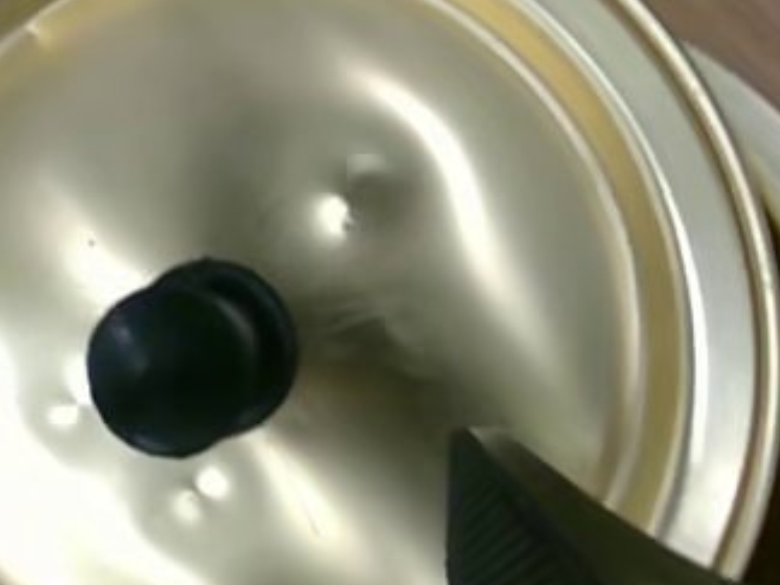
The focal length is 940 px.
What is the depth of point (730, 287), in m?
0.137
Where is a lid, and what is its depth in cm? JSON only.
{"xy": [299, 61], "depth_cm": 15.8}
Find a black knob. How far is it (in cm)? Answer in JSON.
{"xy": [191, 357], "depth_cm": 12.7}
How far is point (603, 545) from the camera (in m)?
0.081
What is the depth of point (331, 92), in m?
0.156
